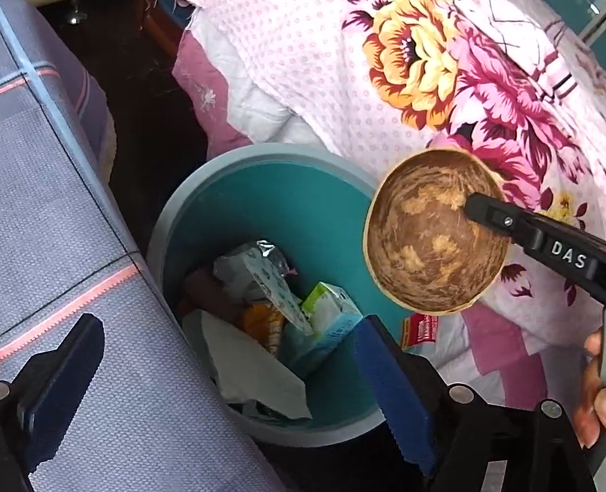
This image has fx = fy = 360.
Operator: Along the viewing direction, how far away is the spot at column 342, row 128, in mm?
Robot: 360 mm
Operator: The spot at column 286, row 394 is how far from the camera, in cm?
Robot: 28 cm
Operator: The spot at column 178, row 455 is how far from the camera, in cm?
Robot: 13 cm
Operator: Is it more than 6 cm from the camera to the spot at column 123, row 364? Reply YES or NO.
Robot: YES
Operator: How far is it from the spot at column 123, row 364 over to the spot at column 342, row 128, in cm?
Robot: 31 cm
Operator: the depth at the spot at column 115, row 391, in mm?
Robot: 132 mm
